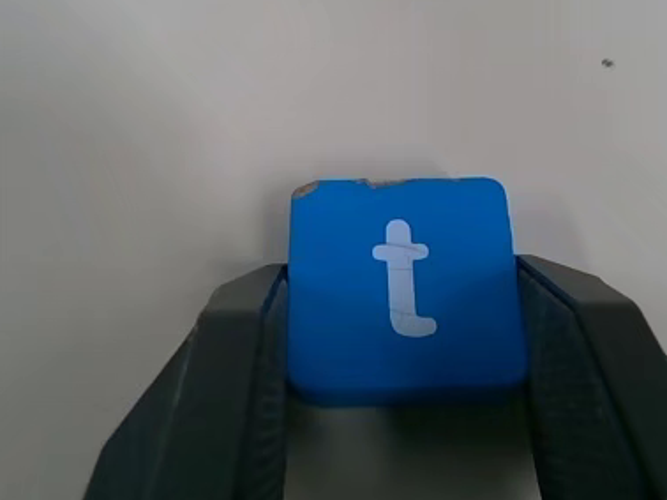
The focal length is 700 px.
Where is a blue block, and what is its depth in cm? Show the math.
Location: (404, 303)
Opposite edges: (405, 183), (408, 400)
Size in pixels = sqrt((408 - 405)**2 + (400 - 183)**2) = 217 px
Real size ~ 3.1 cm
Depth = focal length * real size / size in pixels = 700 * 3.1 / 217 = 10.0 cm
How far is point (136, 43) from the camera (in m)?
0.143
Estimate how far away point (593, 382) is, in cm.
6.8
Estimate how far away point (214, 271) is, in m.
0.118
